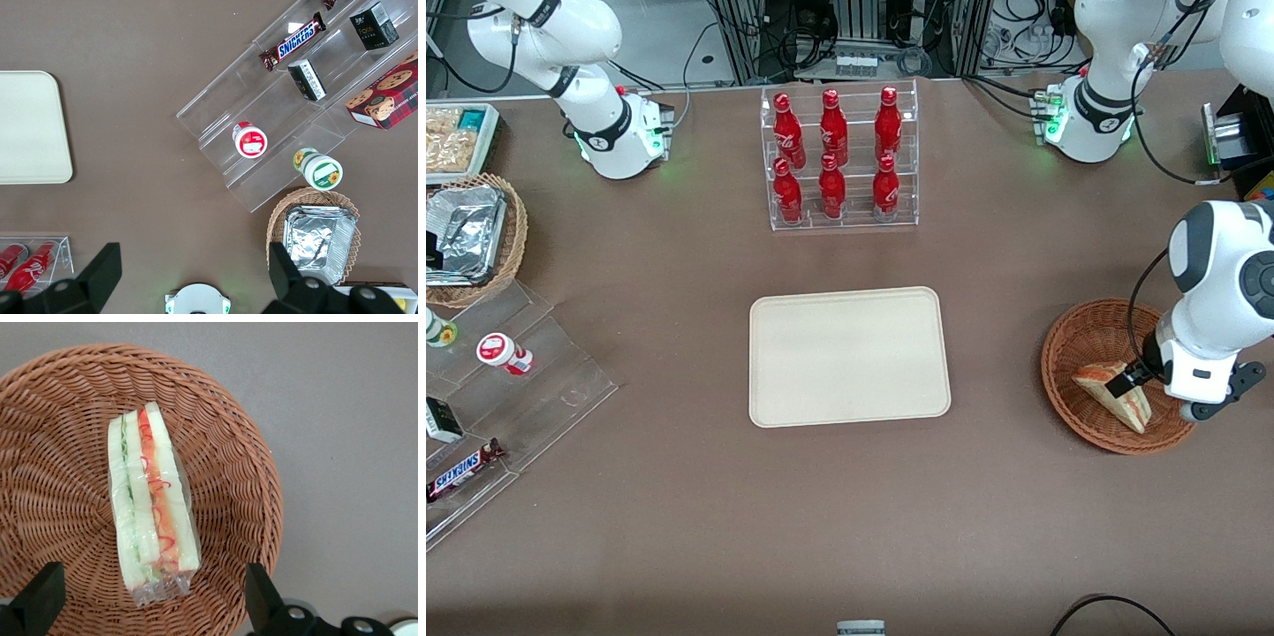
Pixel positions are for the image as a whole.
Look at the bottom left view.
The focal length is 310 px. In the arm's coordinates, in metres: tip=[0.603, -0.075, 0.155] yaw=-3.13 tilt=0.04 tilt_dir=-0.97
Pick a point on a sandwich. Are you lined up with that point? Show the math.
Sandwich: pixel (150, 501)
Where the gripper would land: (161, 550)
Error right in the picture ≈ -0.009 m
Error up in the picture ≈ 0.025 m
Picture right, in the arm's axes = (cos(yaw), sin(yaw)) = (cos(-3.13), sin(-3.13)) = (-1.000, -0.012)
Picture up, in the arm's axes = (-sin(yaw), cos(yaw)) = (0.012, -1.000)
Move = error right × picture right + error up × picture up = -0.009 × (-1.000, -0.012) + 0.025 × (0.012, -1.000) = (0.009, -0.025) m
Target = tip + move = (0.603, -0.075) + (0.009, -0.025) = (0.612, -0.100) m
Distance to move = √(0.009² + (-0.025)²) = 0.027 m
Lined up (within 0.02 m)? 0.027 ≥ 0.02, so no
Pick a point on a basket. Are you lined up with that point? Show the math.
Basket: pixel (28, 480)
Where the gripper would land: (161, 550)
Error right in the picture ≈ -0.139 m
Error up in the picture ≈ 0.025 m
Picture right, in the arm's axes = (cos(yaw), sin(yaw)) = (cos(-3.13), sin(-3.13)) = (-1.000, -0.012)
Picture up, in the arm's axes = (-sin(yaw), cos(yaw)) = (0.012, -1.000)
Move = error right × picture right + error up × picture up = -0.139 × (-1.000, -0.012) + 0.025 × (0.012, -1.000) = (0.139, -0.023) m
Target = tip + move = (0.603, -0.075) + (0.139, -0.023) = (0.742, -0.098) m
Distance to move = √(0.139² + (-0.023)²) = 0.141 m
Lined up (within 0.02 m)? 0.141 ≥ 0.02, so no
